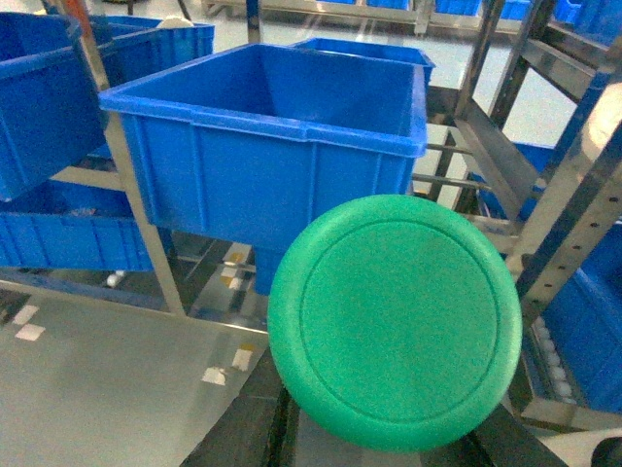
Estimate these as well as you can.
will need to grip the green button at x=394, y=322, how wide is it From the image, the width of the green button at x=394, y=322 is estimated at 1.6 inches.
